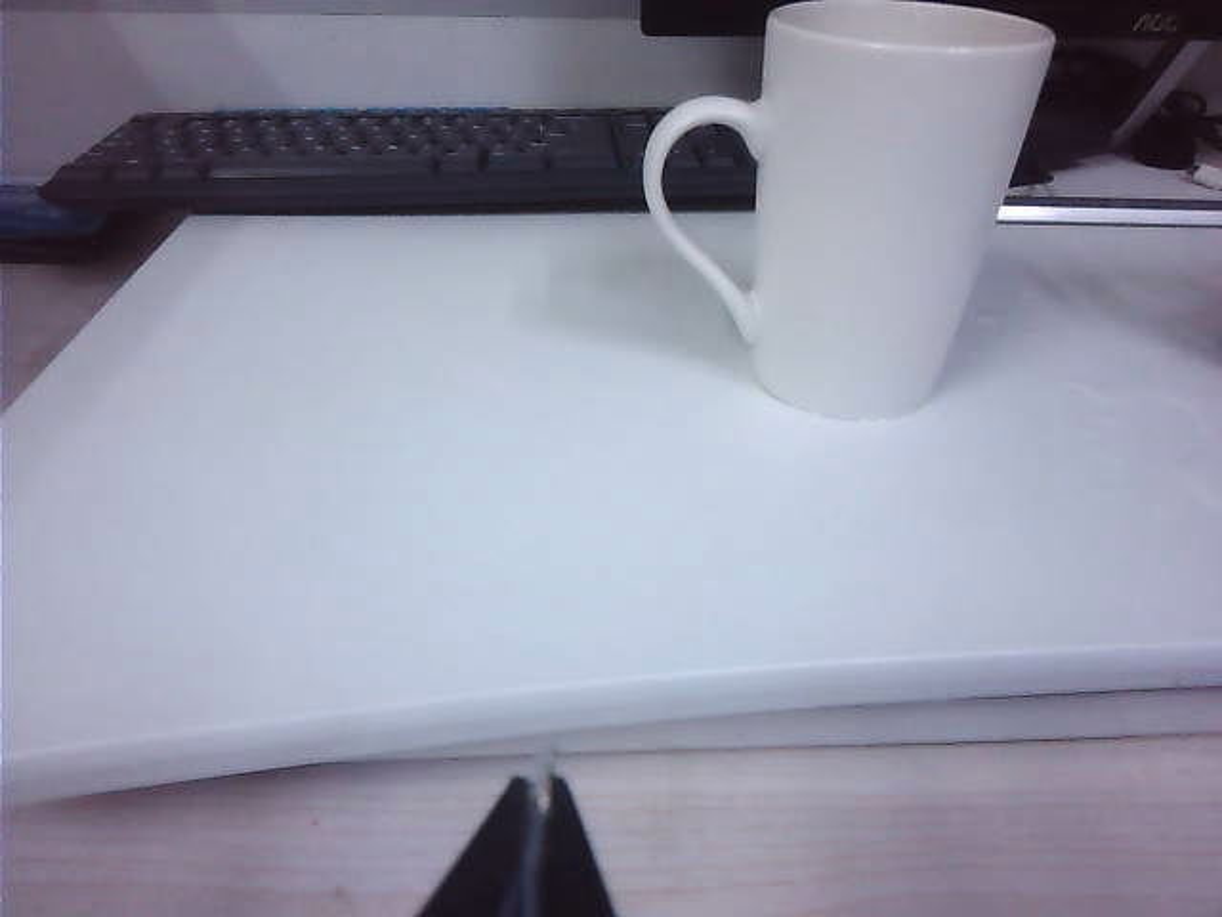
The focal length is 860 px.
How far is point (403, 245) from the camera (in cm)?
43.1
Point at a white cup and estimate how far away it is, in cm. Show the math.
Position in the image: (884, 201)
Opposite edges: (655, 128), (990, 239)
Apparent size = sqrt((990 - 655)^2 + (239 - 128)^2) = 353 px
Physical size ≈ 11.2 cm
Depth = focal length * physical size / apparent size = 860 * 11.2 / 353 = 27.3 cm
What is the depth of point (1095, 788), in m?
0.238
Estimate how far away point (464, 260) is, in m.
0.417
